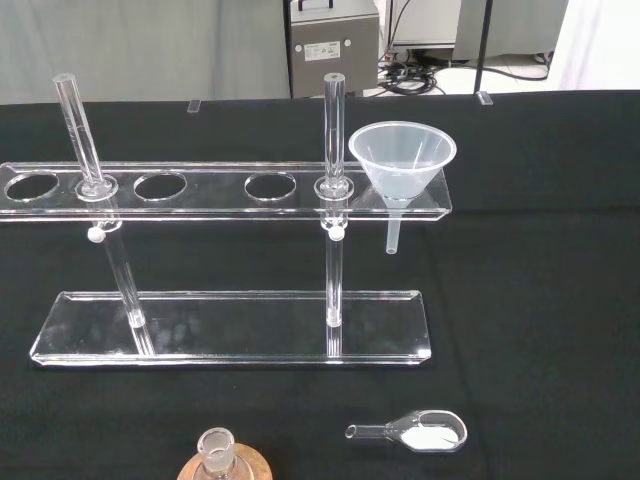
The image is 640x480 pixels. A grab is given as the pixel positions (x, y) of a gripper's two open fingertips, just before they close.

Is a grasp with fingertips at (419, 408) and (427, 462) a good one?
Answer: Yes

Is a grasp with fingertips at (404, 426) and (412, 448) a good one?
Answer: No

